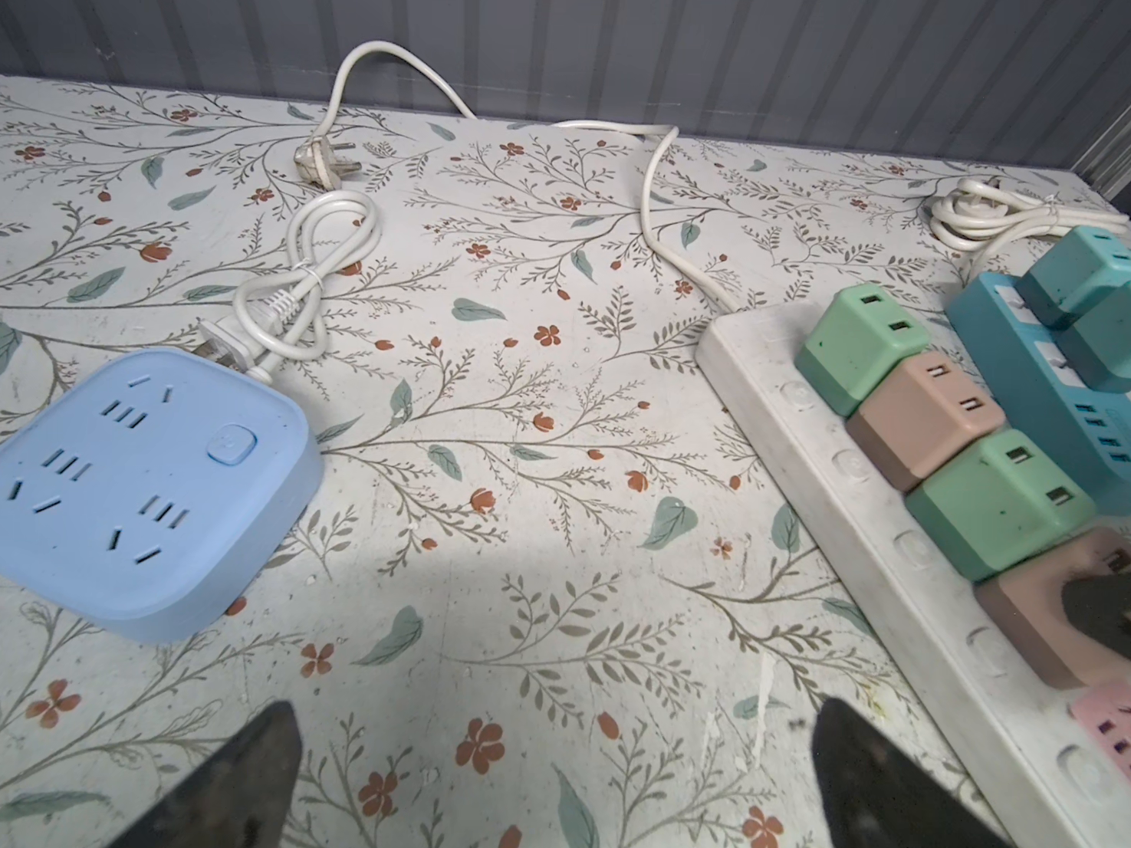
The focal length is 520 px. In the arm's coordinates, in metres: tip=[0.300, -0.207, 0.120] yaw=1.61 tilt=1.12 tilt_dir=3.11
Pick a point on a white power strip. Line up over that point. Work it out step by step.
White power strip: at (1067, 807)
Spot straight below the gripper: (506, 795)
Error right in the picture ≈ 0.190 m
Error up in the picture ≈ -0.006 m
Picture right, in the arm's axes = (cos(yaw), sin(yaw)) = (cos(1.61), sin(1.61)) = (-0.039, 0.999)
Picture up, in the arm's axes = (-sin(yaw), cos(yaw)) = (-0.999, -0.039)
Move = error right × picture right + error up × picture up = 0.190 × (-0.039, 0.999) + (-0.006) × (-0.999, -0.039) = (-0.001, 0.190) m
New position = tip + move = (0.300, -0.207) + (-0.001, 0.190) = (0.299, -0.017) m
Distance to move = √((-0.001)² + 0.190²) = 0.190 m
Already lined up (within 0.02 m)? 0.190 ≥ 0.02, so no
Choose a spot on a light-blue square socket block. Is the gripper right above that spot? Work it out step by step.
Light-blue square socket block: at (1087, 427)
Spot straight below the gripper: (506, 795)
Error right in the picture ≈ 0.312 m
Error up in the picture ≈ 0.156 m
Picture right, in the arm's axes = (cos(yaw), sin(yaw)) = (cos(1.61), sin(1.61)) = (-0.039, 0.999)
Picture up, in the arm's axes = (-sin(yaw), cos(yaw)) = (-0.999, -0.039)
Move = error right × picture right + error up × picture up = 0.312 × (-0.039, 0.999) + 0.156 × (-0.999, -0.039) = (-0.168, 0.306) m
New position = tip + move = (0.300, -0.207) + (-0.168, 0.306) = (0.132, 0.099) m
Distance to move = √((-0.168)² + 0.306²) = 0.349 m
Lined up (within 0.02 m)? 0.349 ≥ 0.02, so no
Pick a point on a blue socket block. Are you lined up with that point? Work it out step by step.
Blue socket block: at (1087, 264)
Spot straight below the gripper: (506, 795)
Error right in the picture ≈ 0.331 m
Error up in the picture ≈ 0.241 m
Picture right, in the arm's axes = (cos(yaw), sin(yaw)) = (cos(1.61), sin(1.61)) = (-0.039, 0.999)
Picture up, in the arm's axes = (-sin(yaw), cos(yaw)) = (-0.999, -0.039)
Move = error right × picture right + error up × picture up = 0.331 × (-0.039, 0.999) + 0.241 × (-0.999, -0.039) = (-0.254, 0.321) m
New position = tip + move = (0.300, -0.207) + (-0.254, 0.321) = (0.046, 0.114) m
Distance to move = √((-0.254)² + 0.321²) = 0.409 m
Lined up (within 0.02 m)? 0.409 ≥ 0.02, so no
